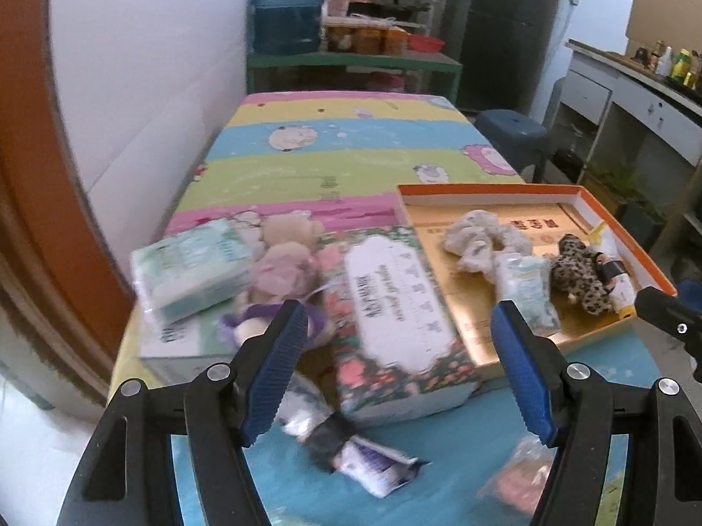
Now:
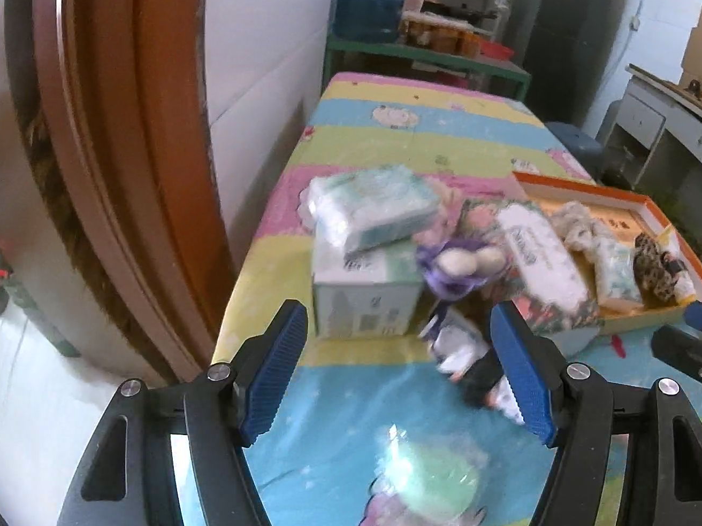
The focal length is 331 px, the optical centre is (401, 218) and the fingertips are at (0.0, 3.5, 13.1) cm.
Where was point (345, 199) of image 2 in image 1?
[150, 273]
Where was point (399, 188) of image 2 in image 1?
[204, 253]
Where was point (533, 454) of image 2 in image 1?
[398, 520]
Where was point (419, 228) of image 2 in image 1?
[236, 290]
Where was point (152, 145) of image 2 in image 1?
[30, 226]
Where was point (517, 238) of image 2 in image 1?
[361, 284]
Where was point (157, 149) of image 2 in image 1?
[34, 229]
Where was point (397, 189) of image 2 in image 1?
[202, 254]
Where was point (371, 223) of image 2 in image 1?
[171, 298]
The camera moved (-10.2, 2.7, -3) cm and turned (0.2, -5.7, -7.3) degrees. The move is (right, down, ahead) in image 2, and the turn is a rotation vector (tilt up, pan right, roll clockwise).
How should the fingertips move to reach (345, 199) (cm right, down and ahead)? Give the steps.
In image 1: (150, 273)
Lens distortion: too large to triangulate
Depth ≈ 19.5 cm
Right of the camera = (x - centre x) × depth / focal length = (345 - 401) × 19.5 / 331 = -3.3 cm
Down from the camera = (y - centre y) × depth / focal length = (199 - 218) × 19.5 / 331 = -1.1 cm
From the fingertips = (right, down, depth) - fingertips = (-3.3, -1.1, 19.5) - (0.0, 3.5, 13.1) = (-3.3, -4.6, 6.4) cm
Between the fingers? no
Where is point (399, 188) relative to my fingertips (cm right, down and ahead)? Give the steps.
In image 1: (204, 253)
Lens distortion: too large to triangulate
Depth ≈ 21.6 cm
Right of the camera = (x - centre x) × depth / focal length = (399 - 401) × 21.6 / 331 = -0.1 cm
Down from the camera = (y - centre y) × depth / focal length = (188 - 218) × 21.6 / 331 = -2.0 cm
From the fingertips = (right, down, depth) - fingertips = (-0.1, -2.0, 21.6) - (0.0, 3.5, 13.1) = (-0.1, -5.5, 8.5) cm
Between the fingers? no
